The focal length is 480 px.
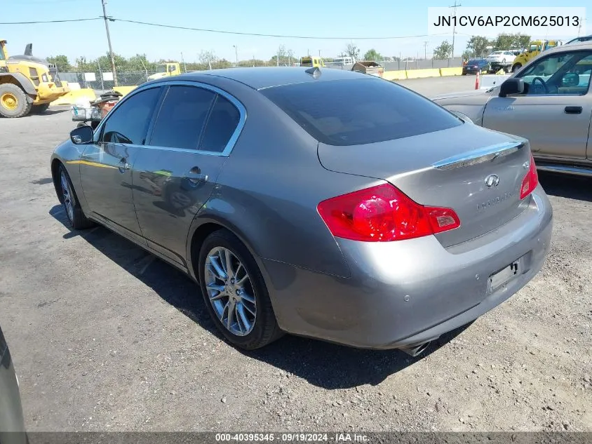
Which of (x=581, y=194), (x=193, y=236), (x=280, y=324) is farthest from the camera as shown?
(x=581, y=194)

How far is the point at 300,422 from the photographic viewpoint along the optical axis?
236 centimetres

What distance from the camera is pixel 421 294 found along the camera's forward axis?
7.08 feet

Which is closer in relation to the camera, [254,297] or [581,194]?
[254,297]

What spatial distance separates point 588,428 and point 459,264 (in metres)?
0.96

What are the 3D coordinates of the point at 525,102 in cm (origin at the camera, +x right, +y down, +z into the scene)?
(272, -141, 569)

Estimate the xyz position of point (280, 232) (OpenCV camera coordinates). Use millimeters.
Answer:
(-75, 52, 2383)

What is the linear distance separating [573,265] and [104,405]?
140 inches

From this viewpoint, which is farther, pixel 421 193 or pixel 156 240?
pixel 156 240

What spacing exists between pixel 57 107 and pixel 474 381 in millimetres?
28184

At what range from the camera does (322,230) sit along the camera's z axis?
222cm

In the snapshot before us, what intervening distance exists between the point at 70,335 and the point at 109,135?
1806 millimetres

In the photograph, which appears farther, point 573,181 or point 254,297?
point 573,181

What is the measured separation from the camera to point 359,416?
2.38m

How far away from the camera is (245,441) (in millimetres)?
2271

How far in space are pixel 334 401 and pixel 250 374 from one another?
52cm

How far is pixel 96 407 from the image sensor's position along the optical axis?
8.35ft

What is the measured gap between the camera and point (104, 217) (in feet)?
14.4

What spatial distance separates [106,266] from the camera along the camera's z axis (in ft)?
14.4

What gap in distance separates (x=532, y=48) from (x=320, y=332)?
38379 millimetres

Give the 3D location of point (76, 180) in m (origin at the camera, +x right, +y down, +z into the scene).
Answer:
(-2.19, -0.41, 4.78)

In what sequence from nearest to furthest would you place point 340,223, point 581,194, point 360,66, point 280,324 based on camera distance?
point 340,223, point 280,324, point 581,194, point 360,66

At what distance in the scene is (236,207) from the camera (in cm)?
263
